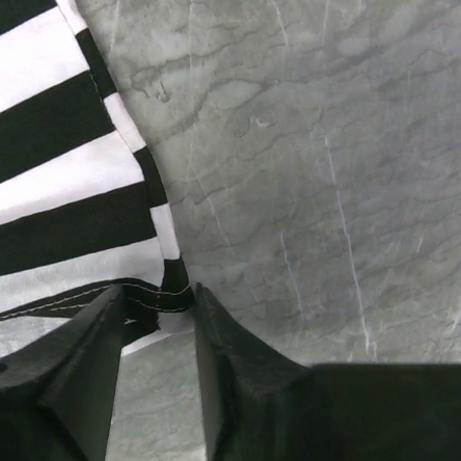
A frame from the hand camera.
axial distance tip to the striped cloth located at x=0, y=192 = 0.020m
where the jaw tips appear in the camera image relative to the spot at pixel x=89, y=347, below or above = above
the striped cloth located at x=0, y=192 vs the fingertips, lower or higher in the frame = higher
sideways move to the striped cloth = left: 0.053m
